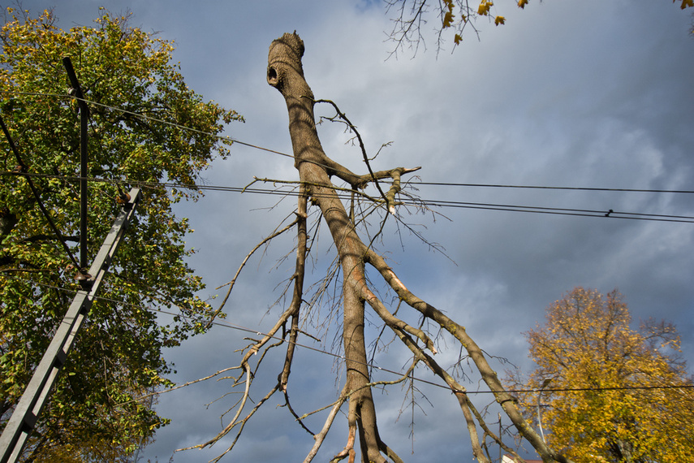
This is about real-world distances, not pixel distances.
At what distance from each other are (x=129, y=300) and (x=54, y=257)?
149 centimetres

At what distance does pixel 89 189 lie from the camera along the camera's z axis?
722 cm

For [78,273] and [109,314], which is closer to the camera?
[78,273]

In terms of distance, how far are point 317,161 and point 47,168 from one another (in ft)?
16.3

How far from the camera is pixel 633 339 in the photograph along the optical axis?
56.9 ft

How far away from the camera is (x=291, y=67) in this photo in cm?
576

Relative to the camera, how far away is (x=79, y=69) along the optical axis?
7797 mm

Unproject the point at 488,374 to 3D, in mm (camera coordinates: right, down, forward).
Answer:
(966, 980, 2951)

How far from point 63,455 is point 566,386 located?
16.3 metres

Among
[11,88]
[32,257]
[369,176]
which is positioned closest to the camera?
[369,176]

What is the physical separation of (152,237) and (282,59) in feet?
14.7

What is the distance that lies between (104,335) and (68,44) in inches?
217

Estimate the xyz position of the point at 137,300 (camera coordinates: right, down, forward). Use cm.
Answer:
(-369, 121, 760)

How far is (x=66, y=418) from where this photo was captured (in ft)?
22.4

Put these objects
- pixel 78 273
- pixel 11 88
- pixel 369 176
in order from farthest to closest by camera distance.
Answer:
pixel 11 88, pixel 369 176, pixel 78 273

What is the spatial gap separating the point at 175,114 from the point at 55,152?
9.52ft

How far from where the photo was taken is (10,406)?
778cm

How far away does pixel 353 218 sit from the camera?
4570 mm

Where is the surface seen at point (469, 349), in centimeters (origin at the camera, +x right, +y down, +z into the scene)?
(89, 86, 313)

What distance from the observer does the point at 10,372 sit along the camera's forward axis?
6.00 meters

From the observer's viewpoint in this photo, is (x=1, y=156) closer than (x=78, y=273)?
No

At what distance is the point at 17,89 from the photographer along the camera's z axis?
756 cm

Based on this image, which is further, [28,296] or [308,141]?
[28,296]
